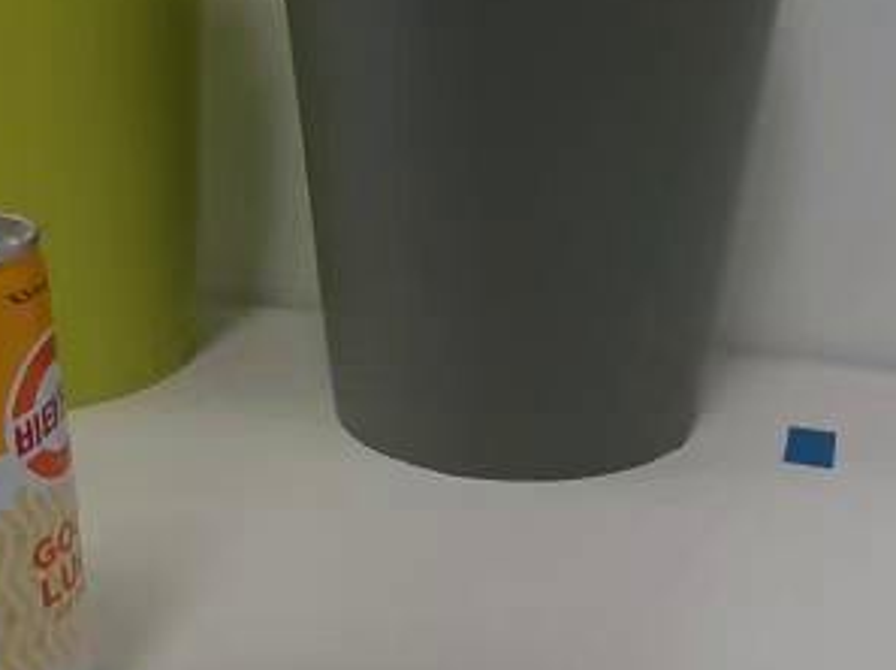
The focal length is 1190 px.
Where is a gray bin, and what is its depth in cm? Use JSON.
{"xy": [526, 116], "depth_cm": 39.5}
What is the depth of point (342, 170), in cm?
44.0
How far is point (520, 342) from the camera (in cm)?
43.2
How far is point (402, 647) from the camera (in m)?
0.354
